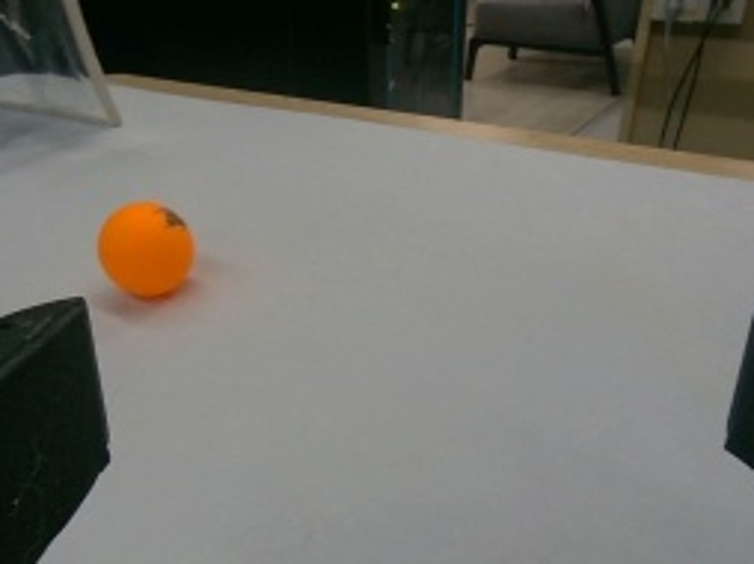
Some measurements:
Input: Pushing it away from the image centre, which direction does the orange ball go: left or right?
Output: left
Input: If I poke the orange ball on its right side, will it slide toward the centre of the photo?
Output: no
